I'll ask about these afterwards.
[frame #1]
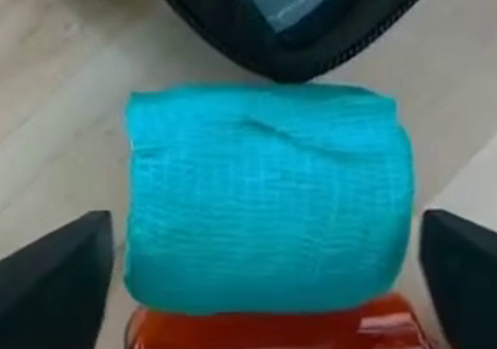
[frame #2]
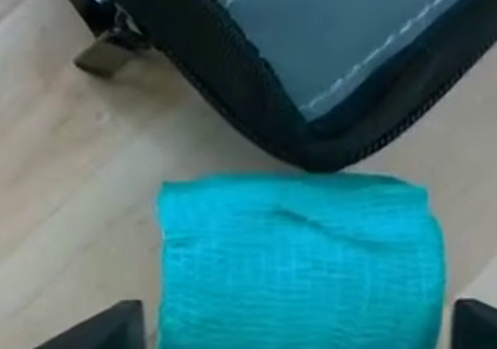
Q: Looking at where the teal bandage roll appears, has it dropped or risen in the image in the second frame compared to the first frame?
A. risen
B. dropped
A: B
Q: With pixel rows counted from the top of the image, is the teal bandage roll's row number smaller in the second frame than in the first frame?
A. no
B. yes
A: A
